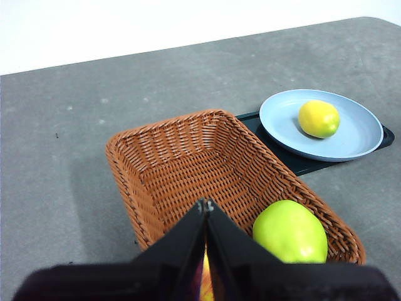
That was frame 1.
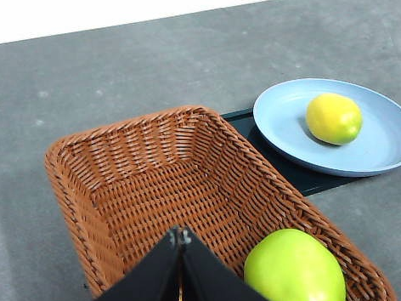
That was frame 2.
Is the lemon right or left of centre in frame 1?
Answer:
right
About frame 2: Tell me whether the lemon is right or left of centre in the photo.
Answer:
right
